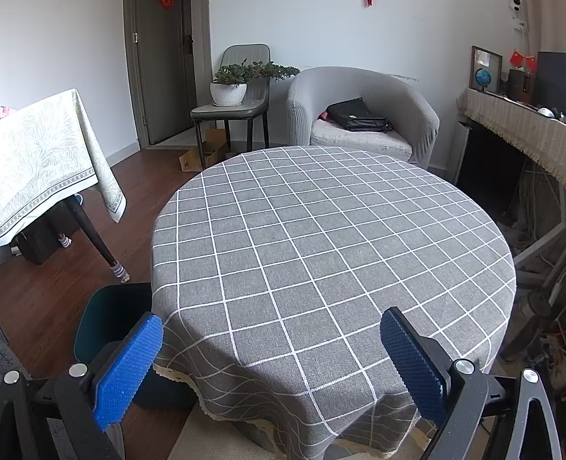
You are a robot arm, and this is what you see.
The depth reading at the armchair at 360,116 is 131.8 centimeters.
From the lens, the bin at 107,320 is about 54.2 centimeters away.
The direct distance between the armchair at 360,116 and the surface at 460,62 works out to 85.7 centimeters.
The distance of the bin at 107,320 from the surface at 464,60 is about 214.1 centimeters.
